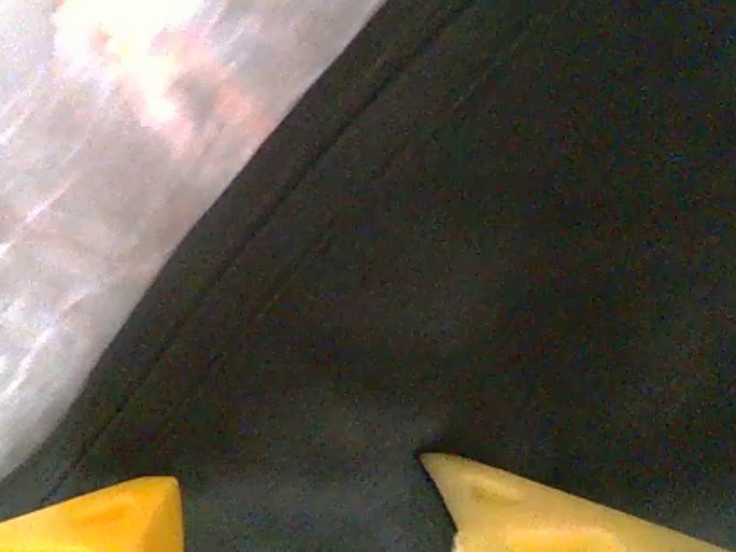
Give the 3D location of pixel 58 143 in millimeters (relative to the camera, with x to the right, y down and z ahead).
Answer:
(-37, -16, 80)

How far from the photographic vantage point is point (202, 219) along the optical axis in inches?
3.30

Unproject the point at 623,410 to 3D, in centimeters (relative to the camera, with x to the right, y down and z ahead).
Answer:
(3.0, 1.6, 9.1)

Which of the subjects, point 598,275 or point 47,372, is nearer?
point 598,275

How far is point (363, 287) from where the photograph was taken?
85 mm

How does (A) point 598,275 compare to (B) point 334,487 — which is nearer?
(A) point 598,275

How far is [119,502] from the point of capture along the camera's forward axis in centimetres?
7.9

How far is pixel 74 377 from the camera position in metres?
0.102

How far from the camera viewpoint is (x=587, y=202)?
0.253ft

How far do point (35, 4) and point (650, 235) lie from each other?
0.231 feet

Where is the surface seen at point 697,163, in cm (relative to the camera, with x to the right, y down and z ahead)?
(3.2, -1.1, 7.3)

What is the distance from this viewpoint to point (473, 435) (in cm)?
9.5

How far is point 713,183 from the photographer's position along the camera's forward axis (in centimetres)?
7.4

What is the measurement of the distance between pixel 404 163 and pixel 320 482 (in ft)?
0.161

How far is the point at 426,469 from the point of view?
3.49 inches

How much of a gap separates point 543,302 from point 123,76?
0.176ft

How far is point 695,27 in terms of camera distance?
2.61 inches

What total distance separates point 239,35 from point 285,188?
0.018m

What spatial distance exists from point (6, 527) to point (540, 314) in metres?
0.063
